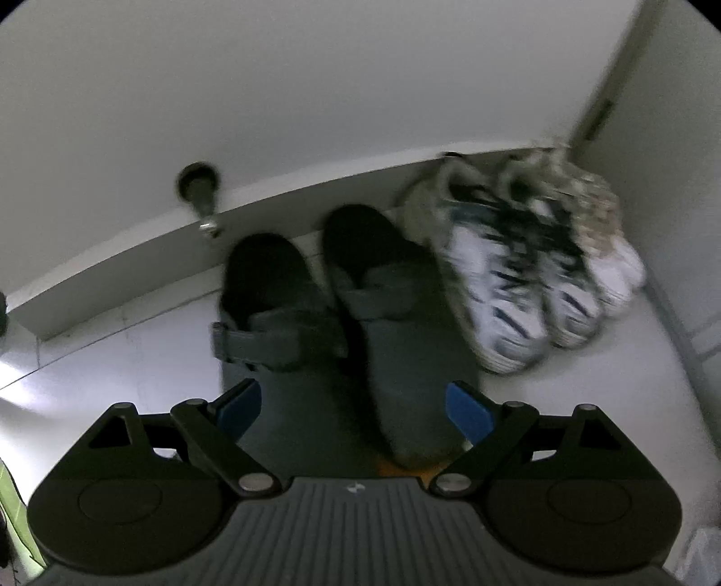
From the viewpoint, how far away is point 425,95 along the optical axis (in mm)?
314

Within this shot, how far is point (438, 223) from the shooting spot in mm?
360

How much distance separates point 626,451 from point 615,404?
44.4 cm

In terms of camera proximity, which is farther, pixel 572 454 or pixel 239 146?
pixel 239 146

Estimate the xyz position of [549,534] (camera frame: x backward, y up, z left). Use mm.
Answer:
(-38, -36, -30)

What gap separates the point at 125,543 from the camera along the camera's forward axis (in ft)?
0.10

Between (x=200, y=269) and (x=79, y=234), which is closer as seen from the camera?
(x=79, y=234)

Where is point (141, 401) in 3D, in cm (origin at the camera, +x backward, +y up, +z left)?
(-28.8, -9.8, 23.2)

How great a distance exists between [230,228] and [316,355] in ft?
0.59

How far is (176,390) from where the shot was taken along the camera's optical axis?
301mm

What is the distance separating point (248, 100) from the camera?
0.757ft

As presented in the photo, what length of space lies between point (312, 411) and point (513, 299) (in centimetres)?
22.3

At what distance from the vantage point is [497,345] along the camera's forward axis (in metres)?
0.32

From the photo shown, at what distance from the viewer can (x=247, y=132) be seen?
0.847 feet

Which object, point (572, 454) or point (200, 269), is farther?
point (200, 269)

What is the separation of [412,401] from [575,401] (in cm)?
25.8

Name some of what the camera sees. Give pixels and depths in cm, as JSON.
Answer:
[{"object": "floor", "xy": [113, 374], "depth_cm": 29.2}]

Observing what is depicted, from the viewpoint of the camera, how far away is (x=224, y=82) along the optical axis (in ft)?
0.67
